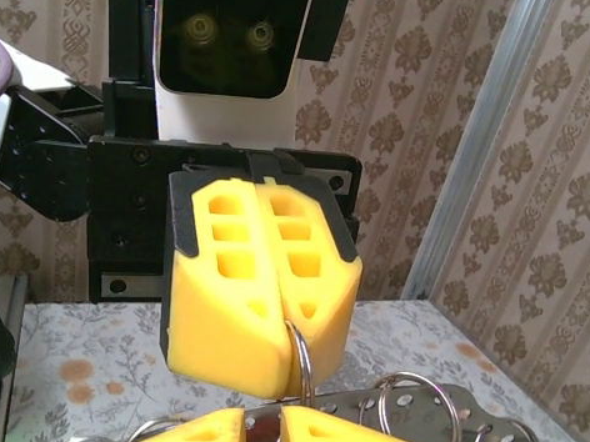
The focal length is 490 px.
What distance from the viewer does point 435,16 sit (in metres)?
0.787

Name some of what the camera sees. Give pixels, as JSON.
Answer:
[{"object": "keyring", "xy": [304, 362]}]

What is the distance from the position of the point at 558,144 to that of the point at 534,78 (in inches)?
4.82

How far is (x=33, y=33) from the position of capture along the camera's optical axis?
23.12 inches

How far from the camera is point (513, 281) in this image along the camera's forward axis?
0.841m

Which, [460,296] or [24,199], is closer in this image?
[24,199]

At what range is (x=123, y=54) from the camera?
23.9 cm

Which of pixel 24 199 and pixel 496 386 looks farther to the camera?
pixel 496 386

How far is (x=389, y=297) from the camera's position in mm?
1021

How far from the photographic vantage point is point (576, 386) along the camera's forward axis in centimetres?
72.7

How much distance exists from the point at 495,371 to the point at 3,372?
27.50 inches

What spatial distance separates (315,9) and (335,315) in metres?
0.097

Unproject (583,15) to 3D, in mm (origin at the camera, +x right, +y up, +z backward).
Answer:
(423, 302, -760)

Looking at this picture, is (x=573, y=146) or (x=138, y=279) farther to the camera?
(x=573, y=146)

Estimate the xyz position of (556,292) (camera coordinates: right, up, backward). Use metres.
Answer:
(0.399, -0.111, -0.768)

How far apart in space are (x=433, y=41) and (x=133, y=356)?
2.153 feet

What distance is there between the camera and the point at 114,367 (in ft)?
1.914

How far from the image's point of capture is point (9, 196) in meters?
0.653
